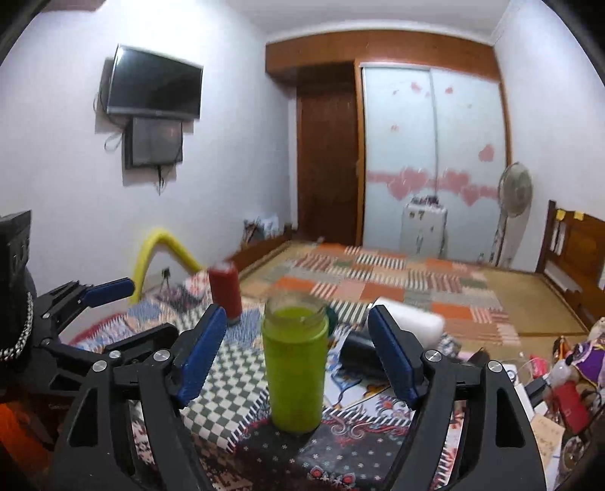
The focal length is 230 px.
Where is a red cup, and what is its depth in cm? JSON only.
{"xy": [226, 289], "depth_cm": 42.6}
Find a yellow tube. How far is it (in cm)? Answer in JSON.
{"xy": [161, 235], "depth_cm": 126.4}
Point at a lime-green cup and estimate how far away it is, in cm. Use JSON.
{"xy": [296, 372], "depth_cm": 18.8}
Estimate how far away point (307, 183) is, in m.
2.90
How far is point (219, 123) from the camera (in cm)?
161.3
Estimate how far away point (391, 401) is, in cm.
26.0
